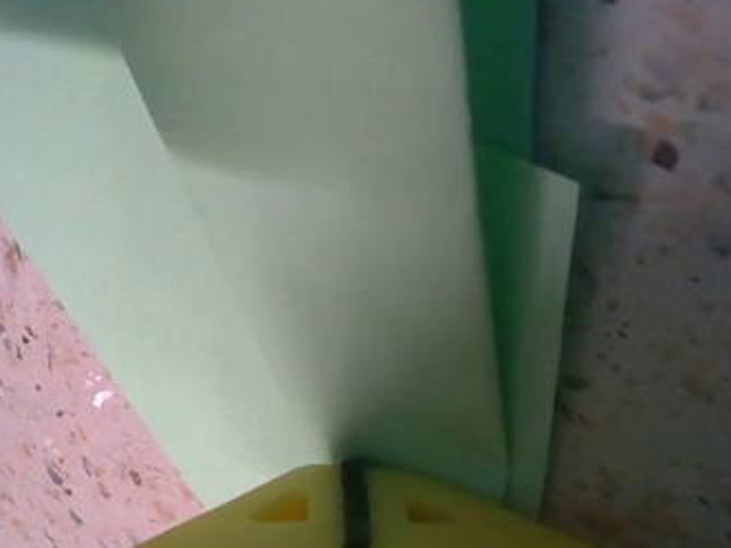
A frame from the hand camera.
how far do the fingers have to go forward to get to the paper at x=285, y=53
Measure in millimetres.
5 mm.
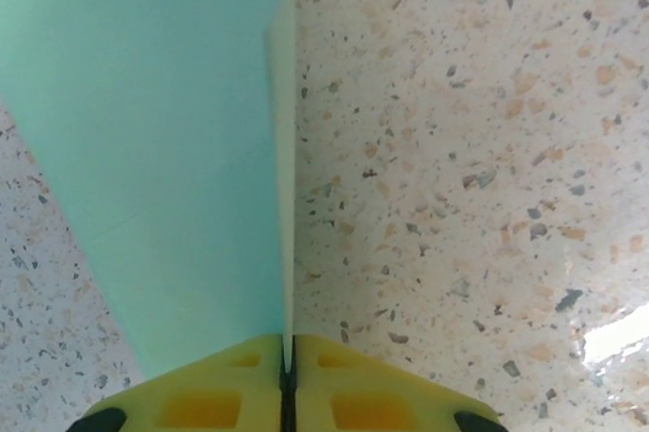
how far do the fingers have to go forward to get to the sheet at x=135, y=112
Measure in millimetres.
40 mm.
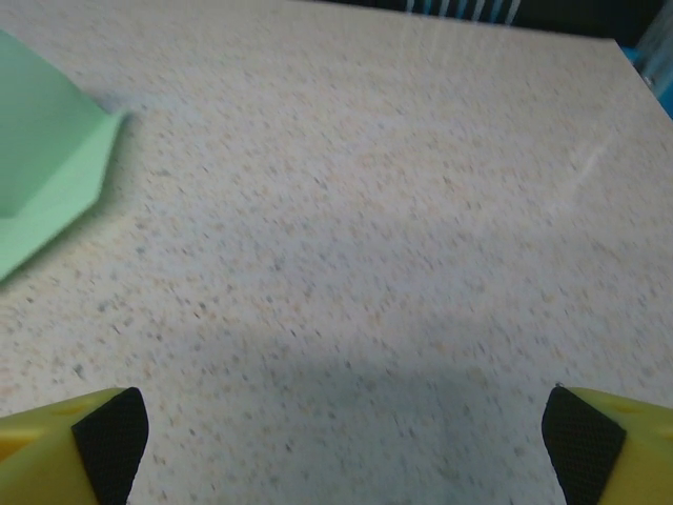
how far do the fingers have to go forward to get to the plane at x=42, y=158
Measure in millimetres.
174 mm.
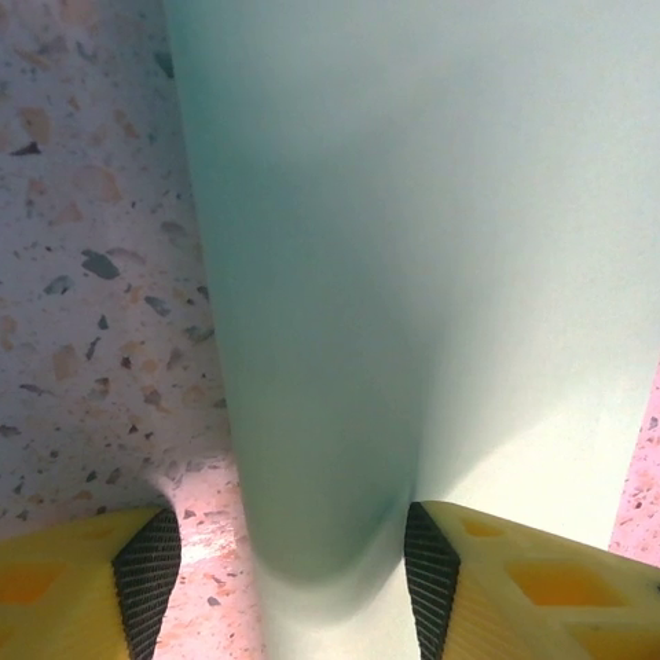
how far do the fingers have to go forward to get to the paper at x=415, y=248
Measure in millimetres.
12 mm.
